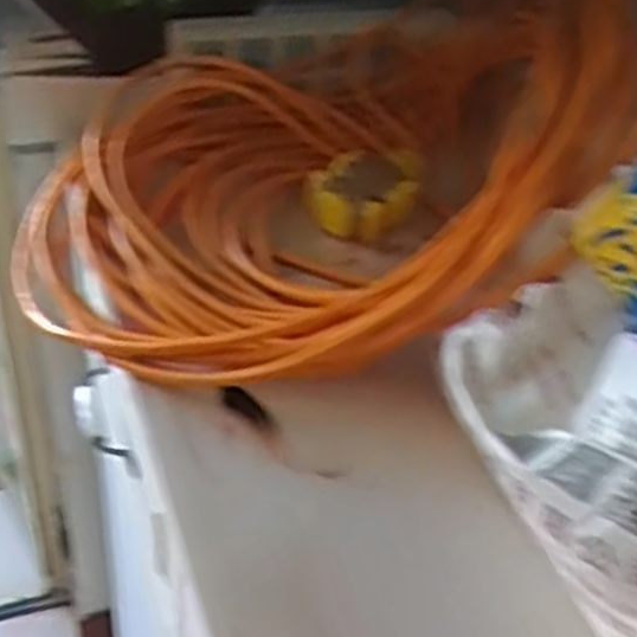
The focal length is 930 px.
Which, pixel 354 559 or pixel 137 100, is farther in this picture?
pixel 137 100

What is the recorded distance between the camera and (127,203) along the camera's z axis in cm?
73.4

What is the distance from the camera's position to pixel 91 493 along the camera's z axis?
4.043 ft

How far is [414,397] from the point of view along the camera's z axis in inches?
21.99

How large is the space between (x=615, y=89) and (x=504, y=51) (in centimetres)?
20.6

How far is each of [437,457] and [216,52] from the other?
0.403 meters

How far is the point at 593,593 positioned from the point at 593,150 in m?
0.300

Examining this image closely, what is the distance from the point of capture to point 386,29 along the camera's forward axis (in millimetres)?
806

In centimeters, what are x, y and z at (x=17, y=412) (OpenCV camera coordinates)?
(-45.8, 14.3, 142.8)

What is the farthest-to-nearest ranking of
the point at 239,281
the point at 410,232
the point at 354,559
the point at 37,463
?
the point at 37,463
the point at 410,232
the point at 239,281
the point at 354,559

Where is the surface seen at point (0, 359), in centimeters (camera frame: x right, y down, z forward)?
(-46.7, 6.0, 137.9)

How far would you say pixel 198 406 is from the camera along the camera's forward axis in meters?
0.588

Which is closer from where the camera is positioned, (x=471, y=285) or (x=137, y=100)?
(x=471, y=285)

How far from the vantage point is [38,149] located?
2.722 ft

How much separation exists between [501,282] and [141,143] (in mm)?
332

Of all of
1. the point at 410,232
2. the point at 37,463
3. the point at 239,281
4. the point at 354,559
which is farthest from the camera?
the point at 37,463

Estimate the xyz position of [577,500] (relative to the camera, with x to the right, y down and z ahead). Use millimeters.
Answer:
(126, 88, 448)

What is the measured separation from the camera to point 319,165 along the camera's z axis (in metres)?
0.744

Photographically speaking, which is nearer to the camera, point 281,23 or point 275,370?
point 275,370

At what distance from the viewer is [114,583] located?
128.7 centimetres

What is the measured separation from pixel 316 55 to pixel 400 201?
0.173m

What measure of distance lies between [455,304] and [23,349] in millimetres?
881

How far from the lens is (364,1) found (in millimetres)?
805
